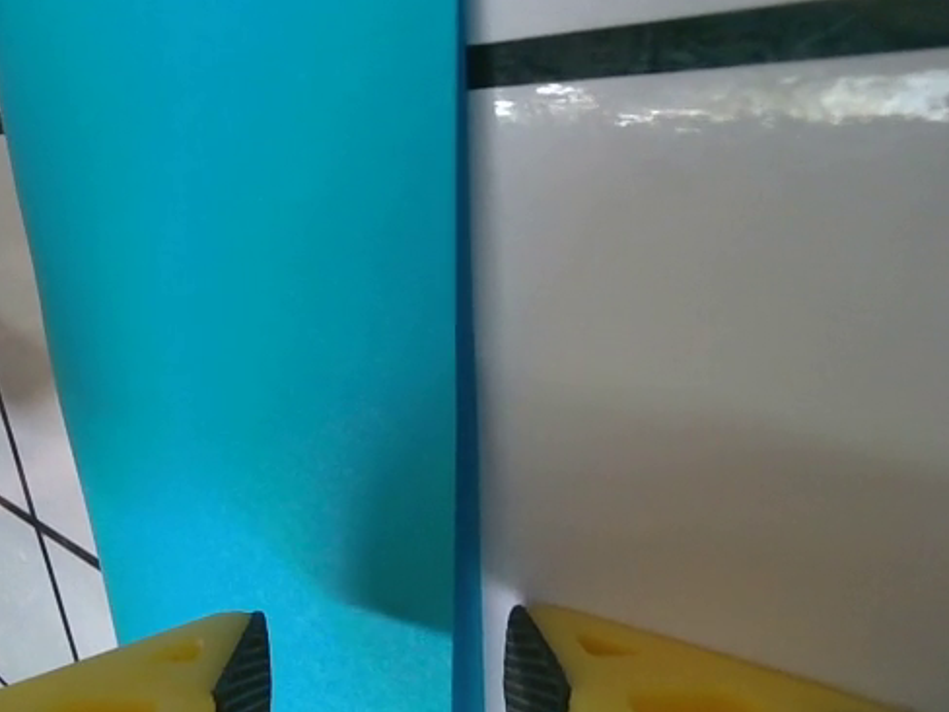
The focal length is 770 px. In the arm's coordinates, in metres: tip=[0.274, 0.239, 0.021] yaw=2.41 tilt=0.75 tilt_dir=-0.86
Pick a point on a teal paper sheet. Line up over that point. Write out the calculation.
Teal paper sheet: at (228, 74)
Spot straight below the gripper: (429, 616)
Error right in the image ≈ -0.030 m
Error up in the image ≈ 0.065 m
Image right, in the arm's axes = (cos(yaw), sin(yaw)) = (cos(2.41), sin(2.41)) = (-0.744, 0.668)
Image up, in the arm's axes = (-sin(yaw), cos(yaw)) = (-0.668, -0.744)
Move = error right * image right + error up * image up = -0.030 * (-0.744, 0.668) + 0.065 * (-0.668, -0.744) = (-0.021, -0.068) m
Goal = tip + move = (0.274, 0.239) + (-0.021, -0.068) = (0.253, 0.171) m
Distance to move = sqrt((-0.021)^2 + (-0.068)^2) = 0.071 m
Lined up already (within 0.02 m)? 0.071 >= 0.02, so no
